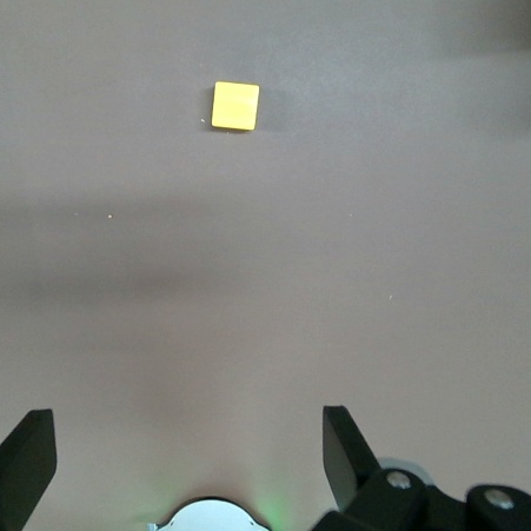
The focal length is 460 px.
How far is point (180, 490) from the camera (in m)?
0.71
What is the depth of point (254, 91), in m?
0.51
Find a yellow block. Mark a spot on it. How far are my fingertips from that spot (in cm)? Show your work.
Where the fingertips would meet: pixel (189, 416), depth: about 16.4 cm
Yellow block: pixel (236, 100), depth: about 51.3 cm
Ahead = object depth - fingertip depth = 51.3 - 16.4 = 34.9 cm
Right of the fingertips: about 2.9 cm
Down from the fingertips: about -22.8 cm
Distance = sqrt(ahead^2 + right^2 + down^2) = sqrt(34.9^2 + 2.9^2 + (-22.8)^2) = 41.8 cm
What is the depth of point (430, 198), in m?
0.58
